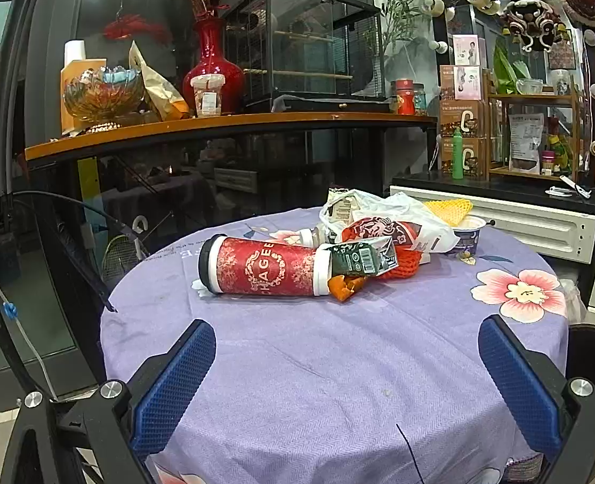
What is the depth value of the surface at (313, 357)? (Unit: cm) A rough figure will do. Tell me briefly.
32 cm.
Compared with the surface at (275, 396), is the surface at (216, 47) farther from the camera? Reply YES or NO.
YES
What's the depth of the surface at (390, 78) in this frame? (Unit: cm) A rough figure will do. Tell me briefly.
About 153 cm.
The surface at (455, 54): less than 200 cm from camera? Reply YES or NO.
YES
